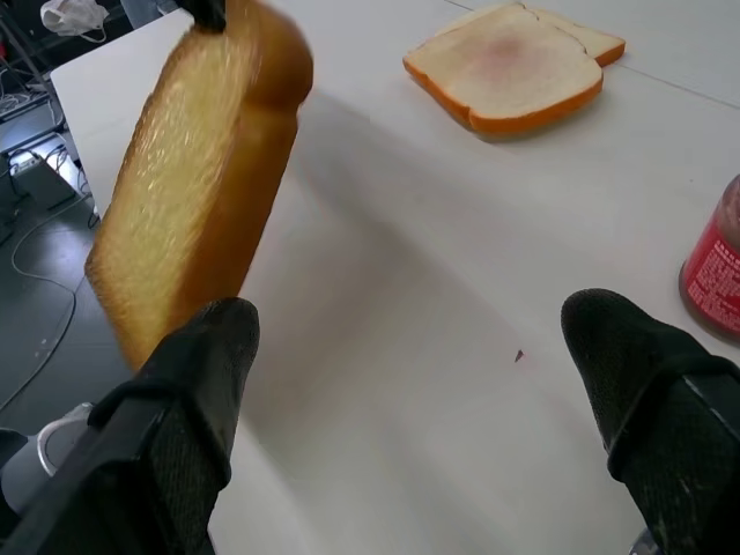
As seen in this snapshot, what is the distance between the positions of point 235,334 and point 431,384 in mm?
141

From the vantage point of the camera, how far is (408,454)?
0.199 meters

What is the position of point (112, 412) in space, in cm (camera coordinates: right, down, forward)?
(-3.6, 1.9, 6.3)

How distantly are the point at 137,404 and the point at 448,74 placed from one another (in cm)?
34.5

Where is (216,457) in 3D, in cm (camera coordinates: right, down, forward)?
(-2.4, 2.9, 7.2)

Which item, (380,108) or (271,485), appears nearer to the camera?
(271,485)

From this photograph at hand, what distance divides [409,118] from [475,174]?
0.087 meters

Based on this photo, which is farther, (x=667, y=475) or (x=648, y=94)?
(x=648, y=94)

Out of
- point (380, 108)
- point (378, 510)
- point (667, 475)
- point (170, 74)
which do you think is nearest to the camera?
point (667, 475)

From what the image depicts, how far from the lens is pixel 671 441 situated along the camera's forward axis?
0.065 meters

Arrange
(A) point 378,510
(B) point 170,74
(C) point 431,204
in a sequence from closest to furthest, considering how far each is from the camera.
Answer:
(A) point 378,510 → (B) point 170,74 → (C) point 431,204

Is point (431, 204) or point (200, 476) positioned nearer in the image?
point (200, 476)

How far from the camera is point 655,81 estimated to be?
32.2 centimetres

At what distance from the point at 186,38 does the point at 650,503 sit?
0.249 meters

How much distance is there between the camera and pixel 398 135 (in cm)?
34.7

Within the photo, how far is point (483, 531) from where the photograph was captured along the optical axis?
176 mm

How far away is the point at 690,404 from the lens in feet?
0.203

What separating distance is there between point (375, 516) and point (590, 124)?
281 mm

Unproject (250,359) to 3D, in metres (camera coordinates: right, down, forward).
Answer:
(-0.025, 0.017, 0.096)

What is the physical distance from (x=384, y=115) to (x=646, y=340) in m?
0.326

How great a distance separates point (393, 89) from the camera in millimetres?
386

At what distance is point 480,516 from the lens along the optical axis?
17.9cm

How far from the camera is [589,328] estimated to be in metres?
0.091
